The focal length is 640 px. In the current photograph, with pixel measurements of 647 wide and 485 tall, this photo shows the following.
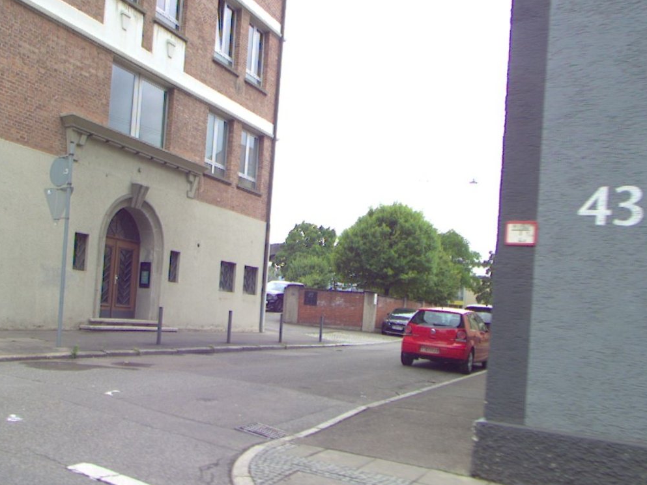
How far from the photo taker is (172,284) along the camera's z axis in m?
18.8

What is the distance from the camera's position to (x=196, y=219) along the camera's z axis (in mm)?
19935

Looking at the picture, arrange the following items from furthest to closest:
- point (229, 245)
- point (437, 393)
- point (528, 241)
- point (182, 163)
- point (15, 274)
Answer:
1. point (229, 245)
2. point (182, 163)
3. point (15, 274)
4. point (437, 393)
5. point (528, 241)

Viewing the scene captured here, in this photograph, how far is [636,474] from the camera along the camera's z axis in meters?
5.09

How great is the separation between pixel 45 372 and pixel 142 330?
7.95 m

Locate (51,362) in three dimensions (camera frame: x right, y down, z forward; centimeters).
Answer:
(-478, 202, 1076)

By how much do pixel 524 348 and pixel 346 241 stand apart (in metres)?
32.6

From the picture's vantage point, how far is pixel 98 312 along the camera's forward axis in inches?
631

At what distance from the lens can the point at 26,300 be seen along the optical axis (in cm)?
1397

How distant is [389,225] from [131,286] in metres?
20.6

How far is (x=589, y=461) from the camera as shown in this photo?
5.24 meters

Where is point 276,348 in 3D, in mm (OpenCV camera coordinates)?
(-1394, 2979, 18571)

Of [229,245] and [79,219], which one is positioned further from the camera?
[229,245]

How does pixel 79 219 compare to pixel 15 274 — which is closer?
pixel 15 274

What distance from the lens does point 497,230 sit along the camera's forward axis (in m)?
5.80

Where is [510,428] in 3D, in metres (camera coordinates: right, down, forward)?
(1.56, 1.51, 5.51)

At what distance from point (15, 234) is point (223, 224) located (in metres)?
8.36

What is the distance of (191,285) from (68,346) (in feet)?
24.8

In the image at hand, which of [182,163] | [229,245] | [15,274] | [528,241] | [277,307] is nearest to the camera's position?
[528,241]

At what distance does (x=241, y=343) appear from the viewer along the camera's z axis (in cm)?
1808

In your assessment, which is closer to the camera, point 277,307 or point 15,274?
point 15,274

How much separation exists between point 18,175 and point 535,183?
38.9 feet

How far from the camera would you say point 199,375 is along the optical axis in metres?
10.7
